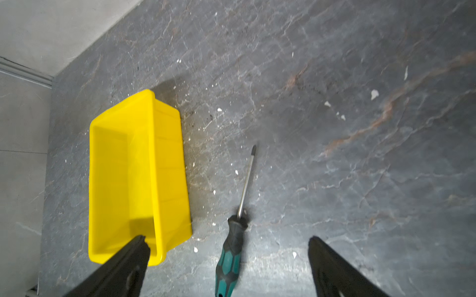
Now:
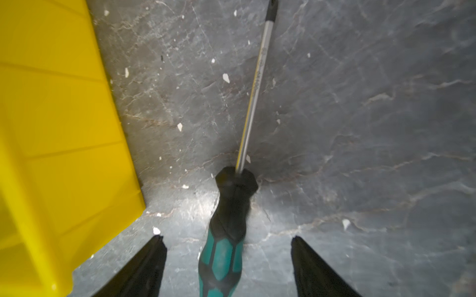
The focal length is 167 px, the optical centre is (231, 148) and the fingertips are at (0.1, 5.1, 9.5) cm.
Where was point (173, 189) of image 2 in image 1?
[208, 225]
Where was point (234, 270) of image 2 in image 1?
[233, 271]
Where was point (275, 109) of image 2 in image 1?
[258, 189]
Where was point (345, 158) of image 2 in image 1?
[290, 216]
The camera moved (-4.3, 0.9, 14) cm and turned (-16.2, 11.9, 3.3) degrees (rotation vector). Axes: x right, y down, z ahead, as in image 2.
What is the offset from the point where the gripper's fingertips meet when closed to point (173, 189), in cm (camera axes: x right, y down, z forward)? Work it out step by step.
Same point in image 1: (208, 225)
Lens distortion: small, but non-square pixels can throw off triangulation
Depth ≈ 14.7 cm
Right of the camera ≈ -5.1 cm
Down from the camera ≈ 3.3 cm
Offset = (right, down, depth) - fingertips = (-5.1, 3.3, 14.7) - (0.1, 5.1, 9.5) = (-5.2, -1.8, 5.2) cm
If I closed now, would that point be between the fingertips? no
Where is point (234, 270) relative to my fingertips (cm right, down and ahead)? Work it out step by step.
Same point in image 1: (233, 271)
Lens distortion: small, but non-square pixels can throw off triangulation
Depth ≈ 11.4 cm
Right of the camera ≈ 0.2 cm
Down from the camera ≈ 7.8 cm
Offset = (right, down, depth) - fingertips = (0.2, 7.8, 11.4) - (0.1, 5.1, 9.5) = (0.1, 2.7, 1.9) cm
If I closed now, would that point be between the fingertips? no
